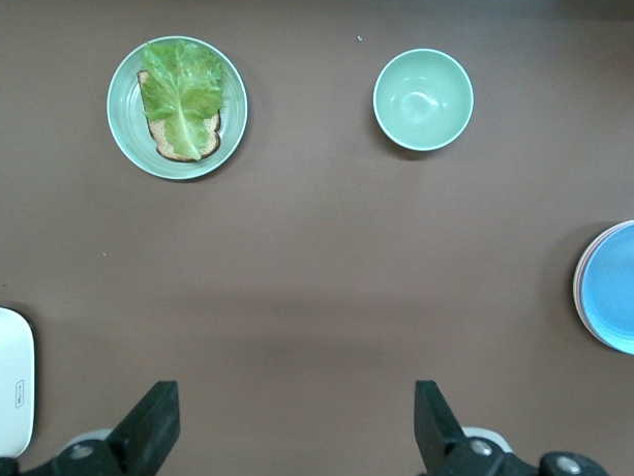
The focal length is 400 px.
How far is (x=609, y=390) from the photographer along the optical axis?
604 mm

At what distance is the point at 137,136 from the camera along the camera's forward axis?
1.908 ft

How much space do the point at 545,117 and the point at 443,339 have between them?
0.363m

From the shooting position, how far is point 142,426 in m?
0.121

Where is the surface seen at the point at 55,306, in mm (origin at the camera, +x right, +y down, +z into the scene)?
(-398, 105, 610)

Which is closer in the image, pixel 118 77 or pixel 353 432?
pixel 118 77

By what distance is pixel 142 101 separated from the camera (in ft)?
1.900

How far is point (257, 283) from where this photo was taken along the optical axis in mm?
601

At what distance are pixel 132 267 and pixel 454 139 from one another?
0.500 metres

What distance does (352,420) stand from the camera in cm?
61.2

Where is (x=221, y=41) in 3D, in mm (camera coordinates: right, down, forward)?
(-138, -285, 582)

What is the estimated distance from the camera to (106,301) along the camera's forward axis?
23.94 inches

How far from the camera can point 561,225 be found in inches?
23.24

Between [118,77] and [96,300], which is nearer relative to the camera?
[118,77]

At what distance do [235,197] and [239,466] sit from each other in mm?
416

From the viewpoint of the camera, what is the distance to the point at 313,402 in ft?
2.005

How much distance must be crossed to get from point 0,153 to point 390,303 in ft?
2.039

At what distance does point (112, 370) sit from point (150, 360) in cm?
6.2

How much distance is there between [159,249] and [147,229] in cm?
3.6

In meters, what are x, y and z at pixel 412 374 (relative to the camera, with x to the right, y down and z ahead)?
(0.145, 0.207, 0.606)
